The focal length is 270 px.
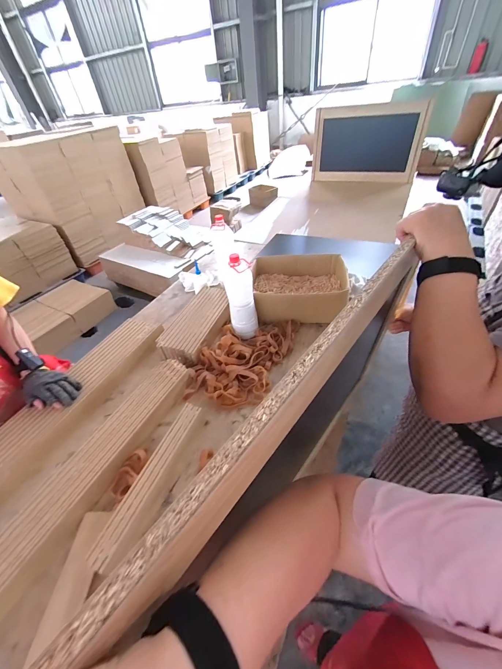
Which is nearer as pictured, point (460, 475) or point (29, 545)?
point (29, 545)

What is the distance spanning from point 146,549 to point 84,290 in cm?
235.2

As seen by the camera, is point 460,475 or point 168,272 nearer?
point 460,475

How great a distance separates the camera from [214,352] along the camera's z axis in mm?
842

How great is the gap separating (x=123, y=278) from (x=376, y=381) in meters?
2.26

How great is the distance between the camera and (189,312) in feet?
3.25

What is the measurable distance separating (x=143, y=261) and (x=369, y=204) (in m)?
1.79

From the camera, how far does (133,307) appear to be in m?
2.24

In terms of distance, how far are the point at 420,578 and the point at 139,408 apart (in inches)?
25.65

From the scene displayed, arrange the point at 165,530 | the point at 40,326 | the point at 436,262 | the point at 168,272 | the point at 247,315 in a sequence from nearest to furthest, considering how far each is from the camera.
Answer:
the point at 165,530
the point at 436,262
the point at 247,315
the point at 40,326
the point at 168,272

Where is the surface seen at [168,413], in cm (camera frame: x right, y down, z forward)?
(-23.3, 22.3, 75.1)

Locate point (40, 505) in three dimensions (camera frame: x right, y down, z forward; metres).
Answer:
(-0.441, 0.358, 0.557)

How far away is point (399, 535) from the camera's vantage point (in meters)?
0.22

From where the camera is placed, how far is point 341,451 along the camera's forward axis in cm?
126.9

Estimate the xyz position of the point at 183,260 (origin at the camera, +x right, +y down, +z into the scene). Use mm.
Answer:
(-560, -612, 2196)

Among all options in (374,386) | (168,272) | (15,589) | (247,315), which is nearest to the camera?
(15,589)

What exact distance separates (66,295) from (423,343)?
7.846 feet

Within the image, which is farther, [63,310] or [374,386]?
[63,310]

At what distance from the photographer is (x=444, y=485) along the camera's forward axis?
0.62 m

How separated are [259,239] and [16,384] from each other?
1.24 m

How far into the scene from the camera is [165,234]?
7.706 feet

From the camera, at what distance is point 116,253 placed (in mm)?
2357

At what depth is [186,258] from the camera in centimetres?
220.8
